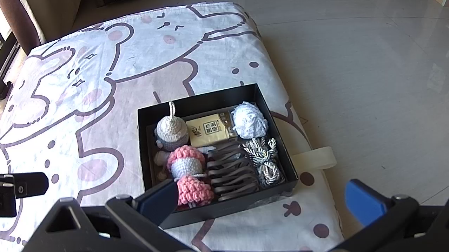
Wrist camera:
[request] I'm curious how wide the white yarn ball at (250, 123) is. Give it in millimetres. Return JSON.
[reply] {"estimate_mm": 50}
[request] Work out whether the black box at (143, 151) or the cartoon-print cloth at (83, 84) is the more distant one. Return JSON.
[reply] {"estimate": "cartoon-print cloth"}
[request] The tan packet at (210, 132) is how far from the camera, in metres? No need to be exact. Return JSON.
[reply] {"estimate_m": 0.41}
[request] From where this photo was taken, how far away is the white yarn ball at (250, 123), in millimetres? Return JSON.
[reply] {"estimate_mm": 386}
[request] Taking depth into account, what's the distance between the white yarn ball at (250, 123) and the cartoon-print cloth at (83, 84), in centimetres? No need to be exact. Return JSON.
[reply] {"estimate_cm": 42}
